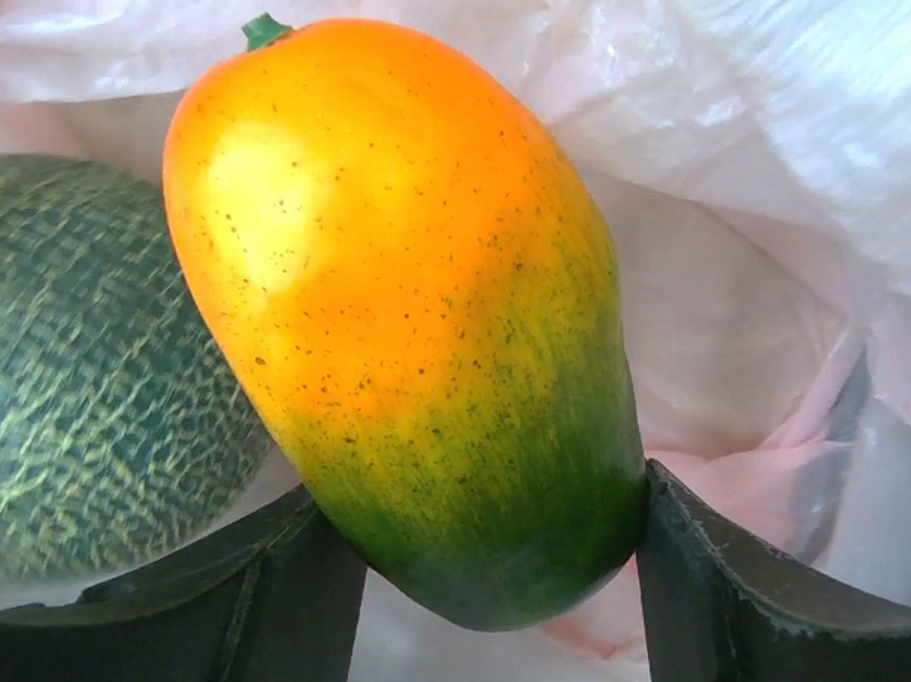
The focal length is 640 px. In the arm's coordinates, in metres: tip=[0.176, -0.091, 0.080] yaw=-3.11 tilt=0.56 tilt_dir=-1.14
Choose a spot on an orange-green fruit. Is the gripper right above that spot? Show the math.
Orange-green fruit: at (405, 299)
Spot straight below the gripper: (505, 469)
Gap right in the image: about 0.002 m
Gap up in the image: about 0.052 m
Image right, in the arm's axes = (cos(yaw), sin(yaw)) = (cos(-3.11), sin(-3.11)) = (-1.000, -0.032)
Image up, in the arm's axes = (-sin(yaw), cos(yaw)) = (0.032, -1.000)
Move = gap right * image right + gap up * image up = 0.002 * (-1.000, -0.032) + 0.052 * (0.032, -1.000) = (0.000, -0.052) m
New position = tip + move = (0.176, -0.091) + (0.000, -0.052) = (0.176, -0.143) m
Length of the move = sqrt(0.000^2 + (-0.052)^2) = 0.052 m
Lined up (within 0.02 m)? 0.052 >= 0.02, so no
